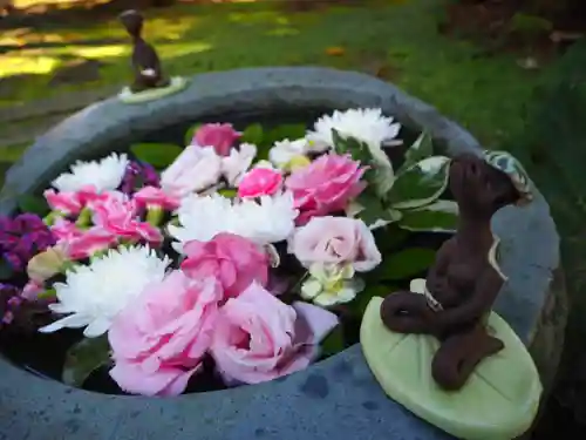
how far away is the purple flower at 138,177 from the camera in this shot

It's about 118.0 centimetres away.

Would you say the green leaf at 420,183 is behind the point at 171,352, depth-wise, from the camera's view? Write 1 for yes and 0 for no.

1

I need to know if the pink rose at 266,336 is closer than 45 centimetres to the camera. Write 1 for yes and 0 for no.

0

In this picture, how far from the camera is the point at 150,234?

Close to 108.1 centimetres.

